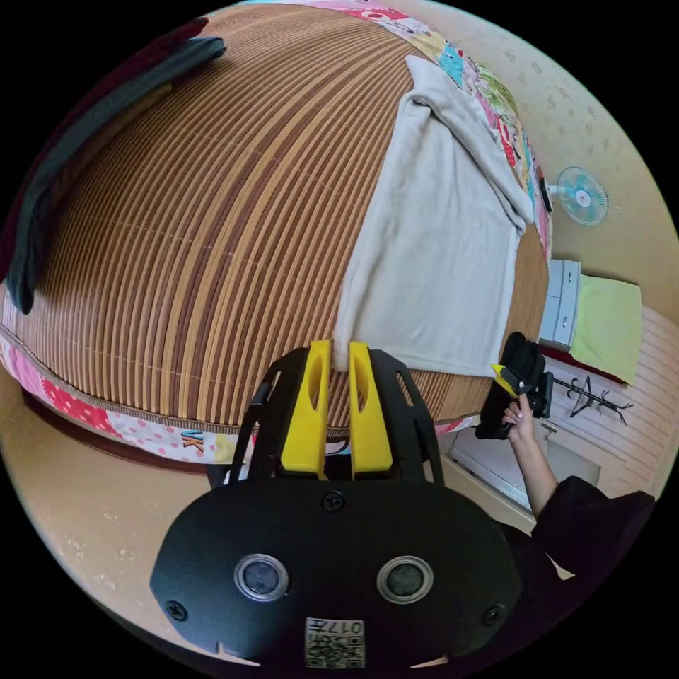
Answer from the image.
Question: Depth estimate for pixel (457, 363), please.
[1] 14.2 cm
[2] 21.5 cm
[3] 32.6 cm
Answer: 3

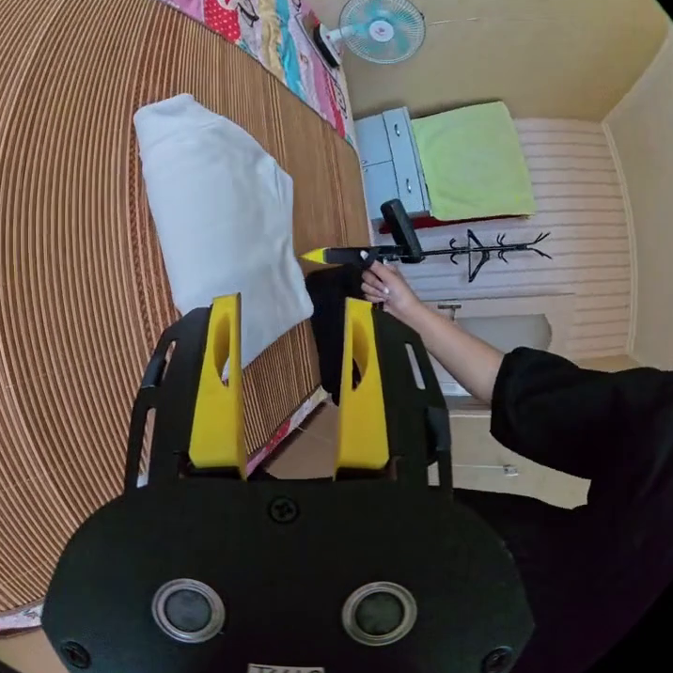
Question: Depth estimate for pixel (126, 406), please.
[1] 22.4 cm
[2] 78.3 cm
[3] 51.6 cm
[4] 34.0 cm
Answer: 1

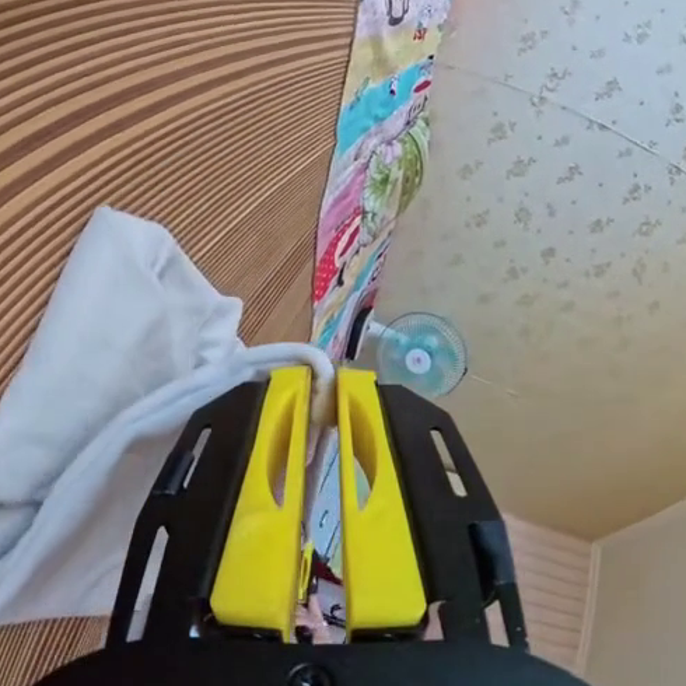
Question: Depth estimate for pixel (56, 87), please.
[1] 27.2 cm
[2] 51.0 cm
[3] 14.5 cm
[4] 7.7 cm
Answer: 3

